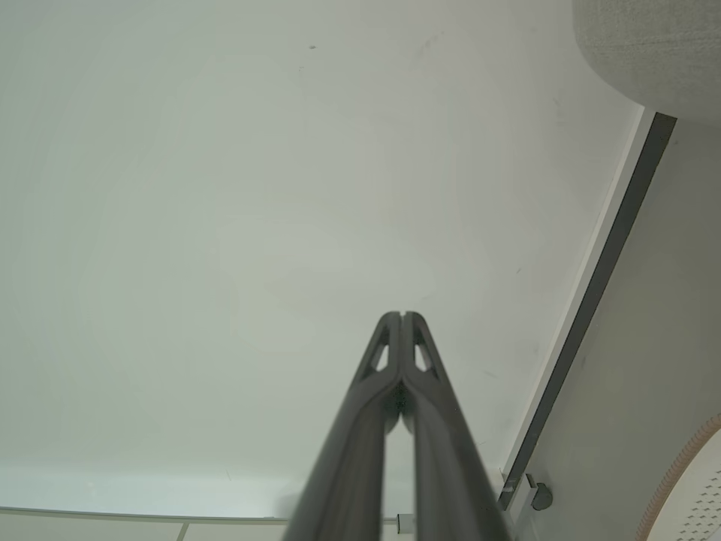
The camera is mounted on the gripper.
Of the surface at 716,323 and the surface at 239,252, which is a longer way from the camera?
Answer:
surface at 239,252
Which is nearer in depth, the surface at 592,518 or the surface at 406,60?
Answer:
surface at 406,60
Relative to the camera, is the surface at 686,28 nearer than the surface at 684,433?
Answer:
Yes.
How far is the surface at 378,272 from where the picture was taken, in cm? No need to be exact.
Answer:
70
